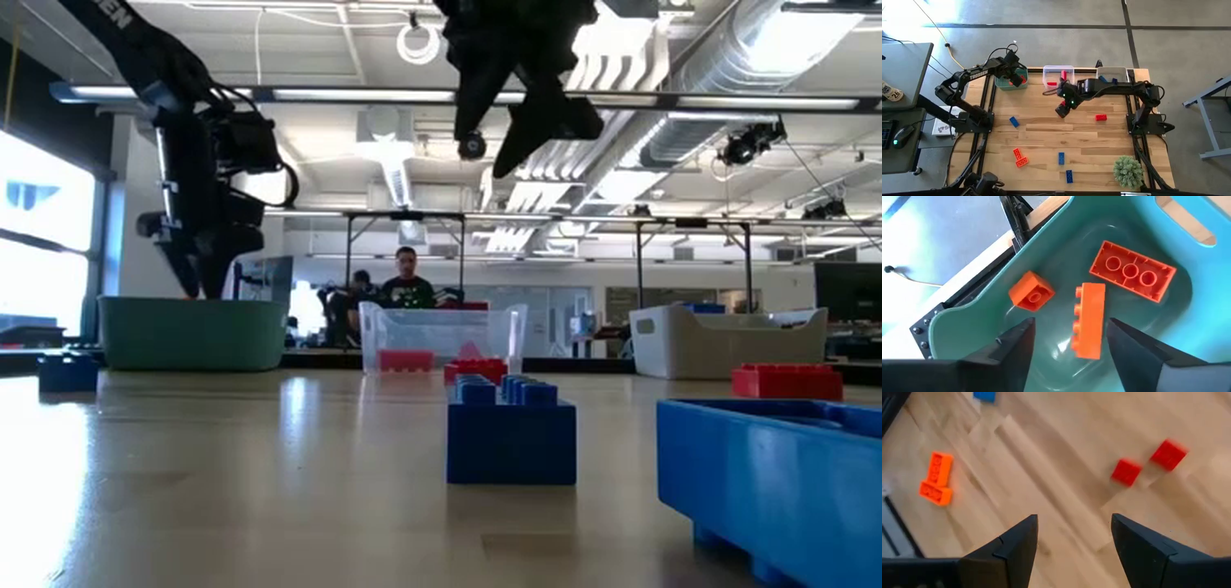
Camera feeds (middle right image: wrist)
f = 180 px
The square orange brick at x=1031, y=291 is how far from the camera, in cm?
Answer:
17.5 cm.
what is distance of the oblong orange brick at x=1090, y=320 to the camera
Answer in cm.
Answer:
15.5 cm.
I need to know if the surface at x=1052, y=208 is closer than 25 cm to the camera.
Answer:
Yes.
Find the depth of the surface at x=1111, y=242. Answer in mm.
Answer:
177 mm.
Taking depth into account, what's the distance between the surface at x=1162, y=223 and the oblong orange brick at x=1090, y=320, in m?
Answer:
0.095 m.
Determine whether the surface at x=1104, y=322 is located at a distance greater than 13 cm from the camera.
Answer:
Yes.
